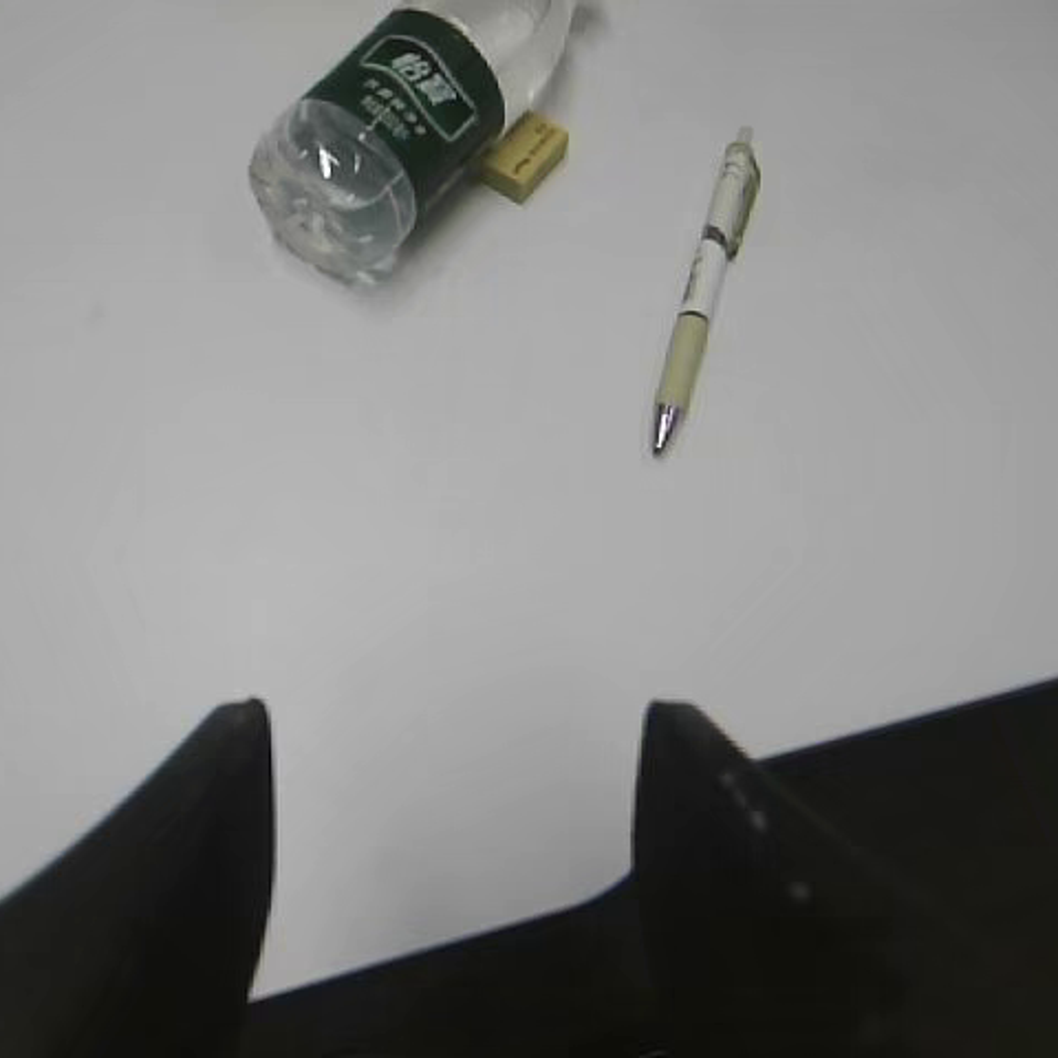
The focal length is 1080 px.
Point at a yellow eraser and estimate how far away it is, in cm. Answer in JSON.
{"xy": [527, 153], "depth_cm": 41.0}
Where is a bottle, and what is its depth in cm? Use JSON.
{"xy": [444, 76], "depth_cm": 37.0}
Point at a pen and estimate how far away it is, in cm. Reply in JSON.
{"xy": [739, 181], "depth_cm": 40.6}
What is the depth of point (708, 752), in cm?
10.2
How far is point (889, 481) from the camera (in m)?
0.361
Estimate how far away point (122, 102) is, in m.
0.436
